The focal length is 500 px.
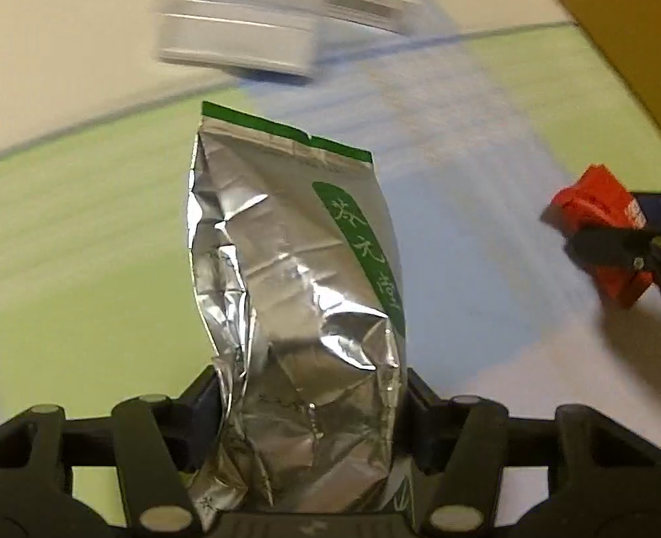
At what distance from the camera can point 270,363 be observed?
0.371 ft

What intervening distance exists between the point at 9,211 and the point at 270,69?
0.145m

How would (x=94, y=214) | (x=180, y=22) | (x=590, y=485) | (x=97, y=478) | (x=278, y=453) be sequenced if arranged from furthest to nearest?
1. (x=180, y=22)
2. (x=94, y=214)
3. (x=97, y=478)
4. (x=278, y=453)
5. (x=590, y=485)

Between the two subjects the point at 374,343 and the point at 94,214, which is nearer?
the point at 374,343

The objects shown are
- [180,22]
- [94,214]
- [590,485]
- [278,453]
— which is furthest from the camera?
[180,22]

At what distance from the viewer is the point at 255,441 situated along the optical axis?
11.1 cm

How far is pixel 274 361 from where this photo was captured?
0.113m

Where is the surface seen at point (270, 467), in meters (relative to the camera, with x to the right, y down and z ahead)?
(-0.014, 0.047, 0.111)

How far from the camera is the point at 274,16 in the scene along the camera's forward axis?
0.843 ft

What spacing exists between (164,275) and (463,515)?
15.5 centimetres

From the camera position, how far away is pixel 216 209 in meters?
0.120

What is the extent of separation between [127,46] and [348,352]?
211 millimetres

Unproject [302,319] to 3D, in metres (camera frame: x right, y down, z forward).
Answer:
(-0.006, 0.012, 0.115)

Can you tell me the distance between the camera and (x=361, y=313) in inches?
4.65

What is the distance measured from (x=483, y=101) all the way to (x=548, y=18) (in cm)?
13.1

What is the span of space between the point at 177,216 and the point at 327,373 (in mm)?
116

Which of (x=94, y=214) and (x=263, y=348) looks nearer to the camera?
(x=263, y=348)

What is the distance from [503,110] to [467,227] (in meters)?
0.087

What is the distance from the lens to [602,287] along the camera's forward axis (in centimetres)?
22.3

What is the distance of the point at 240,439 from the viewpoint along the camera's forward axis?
0.112 m

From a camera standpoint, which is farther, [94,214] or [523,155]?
[523,155]

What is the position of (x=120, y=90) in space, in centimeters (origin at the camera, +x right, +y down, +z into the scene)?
(-10.3, -8.8, 21.9)

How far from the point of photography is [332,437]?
0.367 ft
